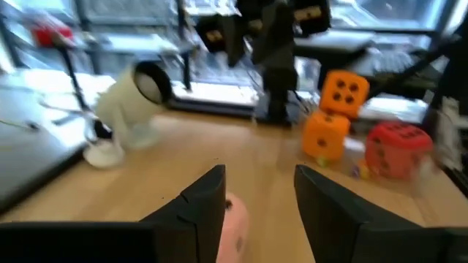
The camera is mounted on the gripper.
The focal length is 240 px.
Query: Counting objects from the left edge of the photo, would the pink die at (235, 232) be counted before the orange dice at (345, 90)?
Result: Yes.
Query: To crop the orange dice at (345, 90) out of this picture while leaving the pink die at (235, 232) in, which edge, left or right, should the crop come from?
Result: Right.
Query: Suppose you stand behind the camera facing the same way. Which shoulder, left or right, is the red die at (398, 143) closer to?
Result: Right.
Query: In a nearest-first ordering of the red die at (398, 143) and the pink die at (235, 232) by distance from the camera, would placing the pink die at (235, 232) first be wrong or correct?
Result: Correct.
